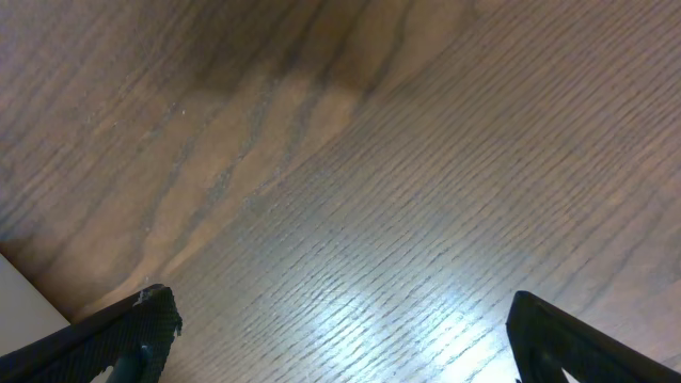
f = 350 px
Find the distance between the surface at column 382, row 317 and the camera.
about 200 millimetres
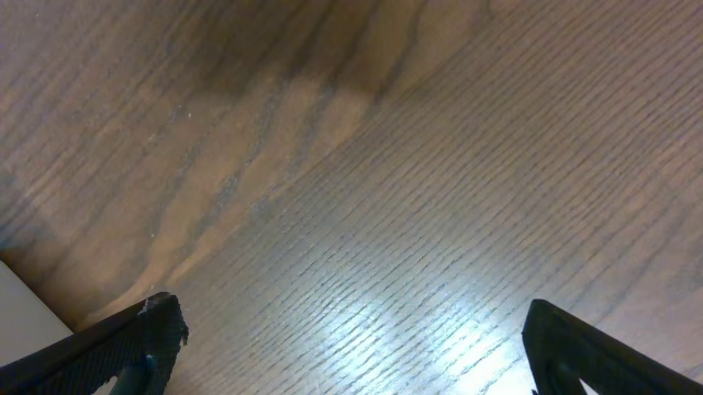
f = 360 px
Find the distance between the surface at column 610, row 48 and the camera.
about 170 millimetres
